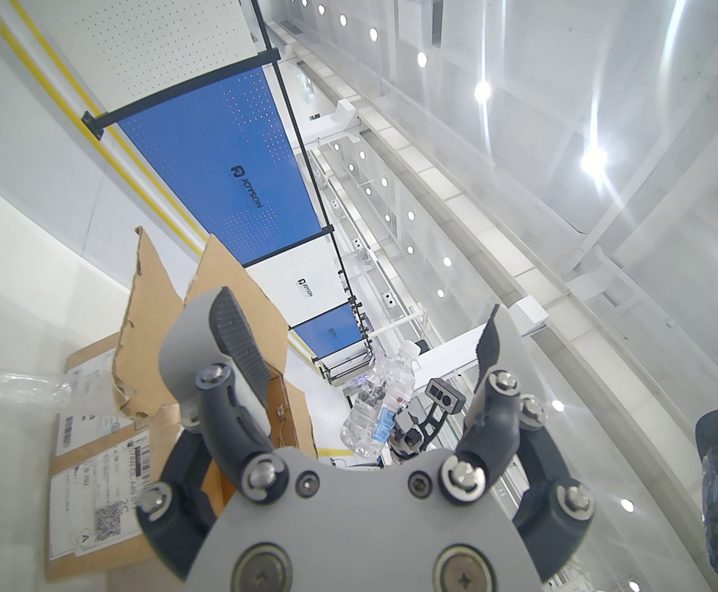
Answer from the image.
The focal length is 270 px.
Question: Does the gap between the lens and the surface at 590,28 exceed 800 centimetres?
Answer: No.

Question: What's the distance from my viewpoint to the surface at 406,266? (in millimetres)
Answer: 10410 millimetres.

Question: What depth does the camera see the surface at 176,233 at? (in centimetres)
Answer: 203.9 centimetres.

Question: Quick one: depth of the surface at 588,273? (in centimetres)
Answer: 680.3 centimetres.

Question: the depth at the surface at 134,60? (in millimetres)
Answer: 1344 millimetres.

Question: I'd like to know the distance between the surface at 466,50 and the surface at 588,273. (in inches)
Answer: 261.9 inches.

